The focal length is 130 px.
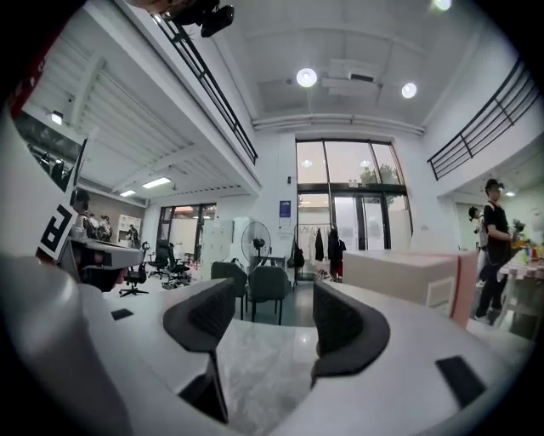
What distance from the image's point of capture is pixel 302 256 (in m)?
2.900

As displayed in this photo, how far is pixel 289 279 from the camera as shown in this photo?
292.2 centimetres

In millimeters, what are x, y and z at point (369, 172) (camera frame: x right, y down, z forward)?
(2943, -1351, 3337)

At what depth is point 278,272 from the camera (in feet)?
4.271

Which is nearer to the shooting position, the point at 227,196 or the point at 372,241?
the point at 372,241

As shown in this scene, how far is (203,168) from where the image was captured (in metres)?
2.622

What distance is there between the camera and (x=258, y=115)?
3.855 meters

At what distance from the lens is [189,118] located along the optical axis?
3.696 feet

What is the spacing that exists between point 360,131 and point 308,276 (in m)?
4.694

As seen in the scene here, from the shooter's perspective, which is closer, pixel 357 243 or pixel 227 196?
pixel 357 243

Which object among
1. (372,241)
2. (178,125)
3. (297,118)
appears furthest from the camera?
(297,118)

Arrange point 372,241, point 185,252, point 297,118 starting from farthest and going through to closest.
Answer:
1. point 185,252
2. point 297,118
3. point 372,241

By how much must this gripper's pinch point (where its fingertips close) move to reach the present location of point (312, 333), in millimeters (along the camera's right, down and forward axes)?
(148, 383, 260)

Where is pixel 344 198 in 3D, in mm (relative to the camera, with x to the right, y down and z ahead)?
(1985, -485, 3347)

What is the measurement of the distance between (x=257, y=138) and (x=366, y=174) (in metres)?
3.737

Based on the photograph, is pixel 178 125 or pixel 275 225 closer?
pixel 178 125

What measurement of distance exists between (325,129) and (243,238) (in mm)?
4092

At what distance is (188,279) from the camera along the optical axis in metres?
3.088

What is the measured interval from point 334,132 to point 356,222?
291.3cm

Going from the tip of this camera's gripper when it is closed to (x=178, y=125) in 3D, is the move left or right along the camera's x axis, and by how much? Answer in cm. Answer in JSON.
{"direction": "left", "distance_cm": 122.3}

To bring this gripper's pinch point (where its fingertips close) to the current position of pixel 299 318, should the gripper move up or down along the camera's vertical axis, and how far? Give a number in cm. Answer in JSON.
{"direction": "down", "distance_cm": 144.5}

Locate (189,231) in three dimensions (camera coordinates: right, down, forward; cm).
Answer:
(-306.5, 54.6, 410.0)

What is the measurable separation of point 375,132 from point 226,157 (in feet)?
15.315

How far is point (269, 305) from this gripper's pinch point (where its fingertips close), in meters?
2.344

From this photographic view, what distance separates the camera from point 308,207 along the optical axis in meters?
3.493

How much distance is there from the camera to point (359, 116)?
2923 mm

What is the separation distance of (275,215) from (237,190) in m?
1.377
